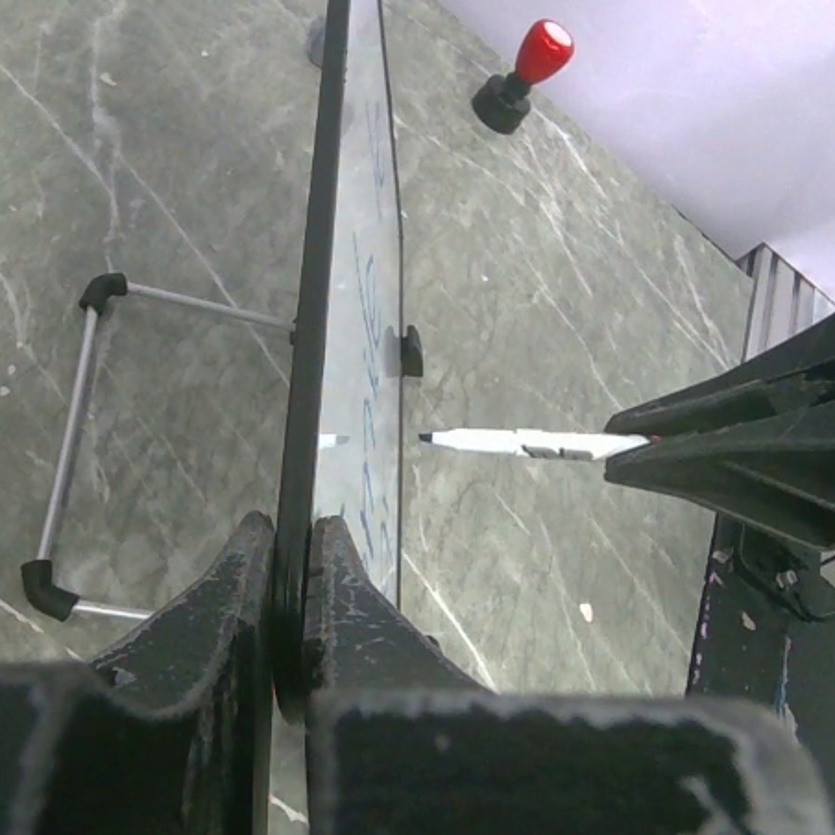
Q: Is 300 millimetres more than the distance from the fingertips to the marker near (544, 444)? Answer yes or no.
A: Yes
